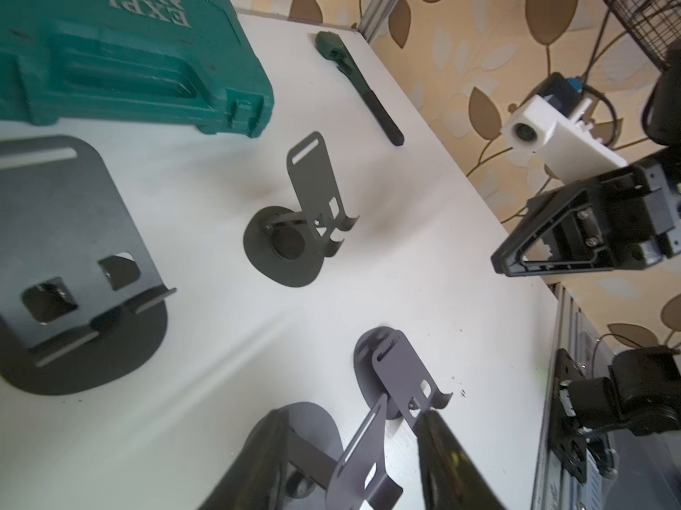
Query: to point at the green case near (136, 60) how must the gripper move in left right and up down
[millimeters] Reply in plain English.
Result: Getting the TCP in line with the green case takes 179 mm to the left and 117 mm up.
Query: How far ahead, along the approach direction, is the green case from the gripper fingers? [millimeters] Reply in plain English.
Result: The along-axis distance from the fingertips to the green case works out to 220 mm.
